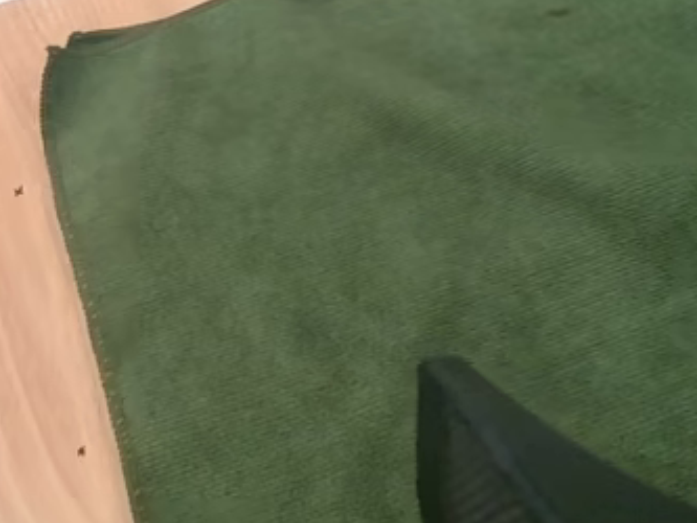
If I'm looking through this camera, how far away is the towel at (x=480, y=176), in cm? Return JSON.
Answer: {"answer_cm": 34.7}
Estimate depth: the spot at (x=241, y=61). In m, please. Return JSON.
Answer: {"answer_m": 0.374}
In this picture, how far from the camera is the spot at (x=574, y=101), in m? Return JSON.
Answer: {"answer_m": 0.373}
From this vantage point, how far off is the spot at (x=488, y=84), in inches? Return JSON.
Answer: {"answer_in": 14.8}
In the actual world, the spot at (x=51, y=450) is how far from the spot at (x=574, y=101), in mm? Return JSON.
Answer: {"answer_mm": 267}
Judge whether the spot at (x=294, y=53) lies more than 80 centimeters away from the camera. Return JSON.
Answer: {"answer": false}
